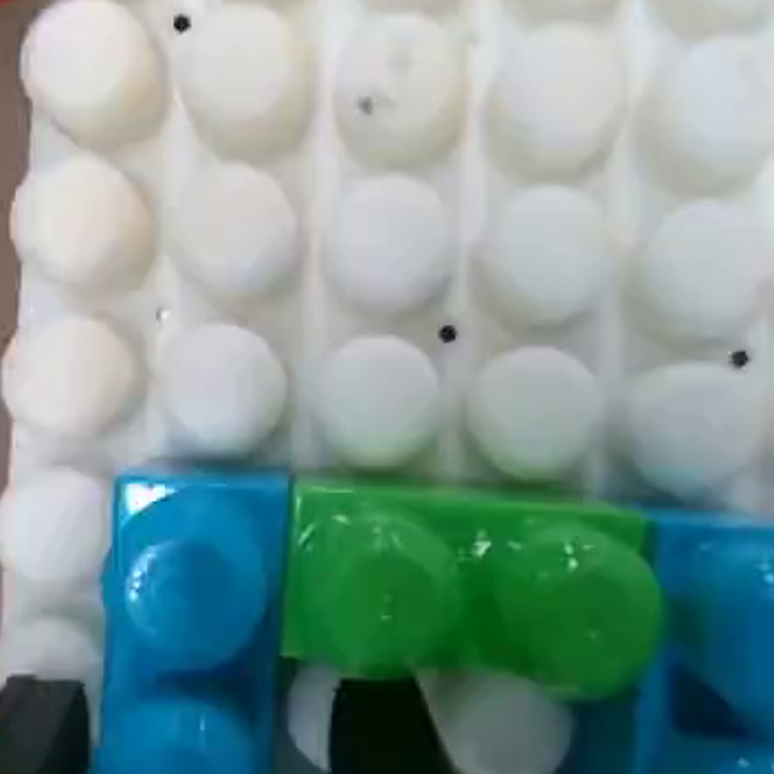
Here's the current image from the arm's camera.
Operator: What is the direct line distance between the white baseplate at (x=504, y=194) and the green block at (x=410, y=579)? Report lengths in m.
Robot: I get 0.087 meters.
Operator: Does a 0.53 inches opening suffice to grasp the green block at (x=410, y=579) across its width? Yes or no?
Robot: no
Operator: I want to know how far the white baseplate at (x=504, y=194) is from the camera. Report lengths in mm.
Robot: About 173 millimeters from the camera.
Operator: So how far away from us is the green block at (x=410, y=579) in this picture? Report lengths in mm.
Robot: Roughly 131 millimeters.
